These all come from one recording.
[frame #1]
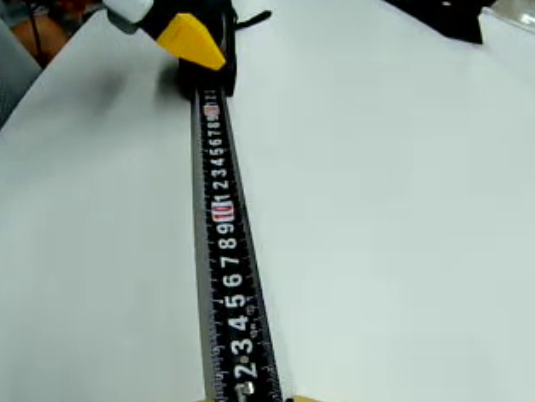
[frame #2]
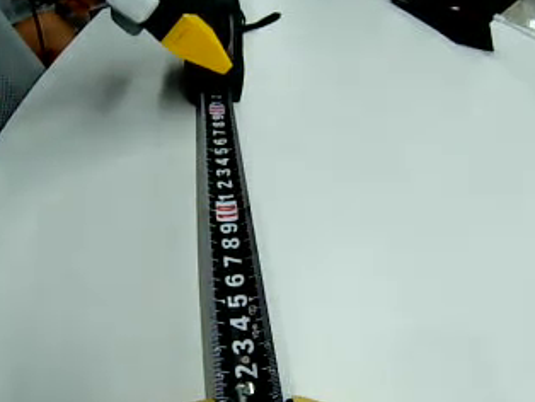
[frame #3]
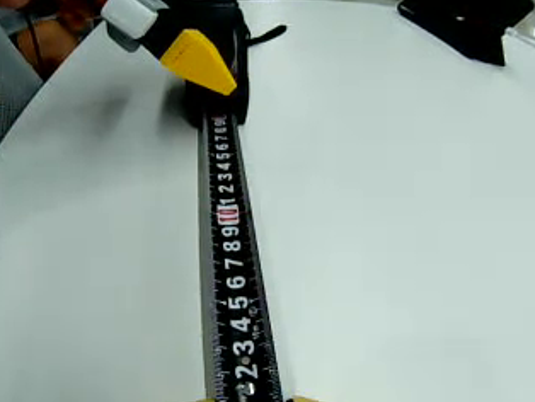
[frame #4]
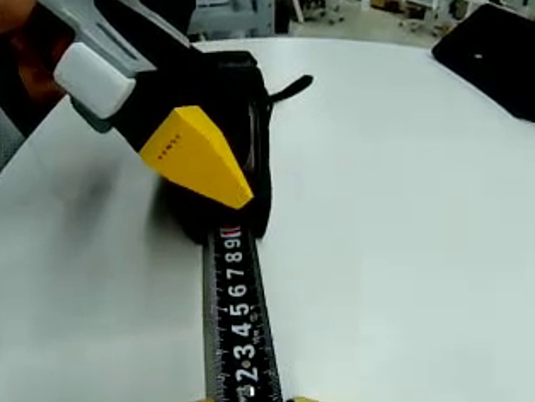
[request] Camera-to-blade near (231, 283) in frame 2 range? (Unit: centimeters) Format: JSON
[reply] {"result_cm": 14.4}
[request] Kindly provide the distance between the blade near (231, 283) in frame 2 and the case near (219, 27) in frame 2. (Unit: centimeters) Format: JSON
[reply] {"result_cm": 18.1}
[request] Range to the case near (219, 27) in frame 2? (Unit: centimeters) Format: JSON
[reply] {"result_cm": 23.4}
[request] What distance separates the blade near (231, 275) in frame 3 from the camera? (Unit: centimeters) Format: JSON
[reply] {"result_cm": 14.7}
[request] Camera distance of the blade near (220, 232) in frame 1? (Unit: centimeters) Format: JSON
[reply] {"result_cm": 16.5}
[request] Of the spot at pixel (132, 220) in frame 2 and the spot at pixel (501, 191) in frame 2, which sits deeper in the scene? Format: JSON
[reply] {"result": "spot at pixel (501, 191) in frame 2"}
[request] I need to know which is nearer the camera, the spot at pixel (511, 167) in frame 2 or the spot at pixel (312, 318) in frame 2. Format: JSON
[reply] {"result": "spot at pixel (312, 318) in frame 2"}
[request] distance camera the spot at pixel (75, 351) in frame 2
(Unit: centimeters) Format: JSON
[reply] {"result_cm": 13.1}
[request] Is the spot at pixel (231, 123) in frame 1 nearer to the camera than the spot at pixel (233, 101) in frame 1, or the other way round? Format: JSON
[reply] {"result": "spot at pixel (231, 123) in frame 1"}
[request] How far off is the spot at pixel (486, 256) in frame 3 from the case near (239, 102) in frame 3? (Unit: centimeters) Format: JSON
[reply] {"result_cm": 18.4}
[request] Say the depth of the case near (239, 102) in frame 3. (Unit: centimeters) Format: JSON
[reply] {"result_cm": 23.9}
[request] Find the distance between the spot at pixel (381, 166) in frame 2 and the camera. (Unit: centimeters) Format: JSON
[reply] {"result_cm": 22.2}
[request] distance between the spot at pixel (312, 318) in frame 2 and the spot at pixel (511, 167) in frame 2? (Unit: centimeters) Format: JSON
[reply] {"result_cm": 20.6}
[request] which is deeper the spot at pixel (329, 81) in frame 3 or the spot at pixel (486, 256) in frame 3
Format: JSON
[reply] {"result": "spot at pixel (329, 81) in frame 3"}
